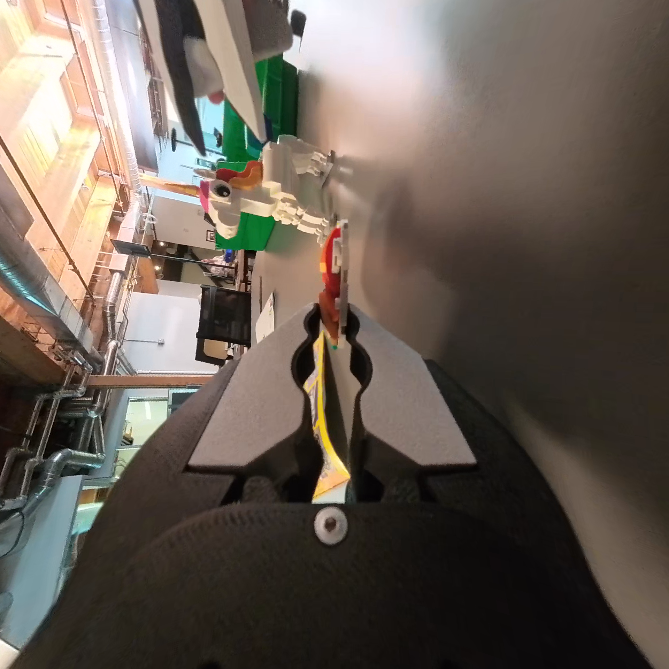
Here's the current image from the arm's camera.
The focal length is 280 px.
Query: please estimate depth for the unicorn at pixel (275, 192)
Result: 0.231 m.
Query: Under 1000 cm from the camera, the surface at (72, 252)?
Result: Yes.
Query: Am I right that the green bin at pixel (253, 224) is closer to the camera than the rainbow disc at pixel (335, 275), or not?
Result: No.
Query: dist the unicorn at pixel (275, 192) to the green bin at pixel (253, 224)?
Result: 0.313 m.
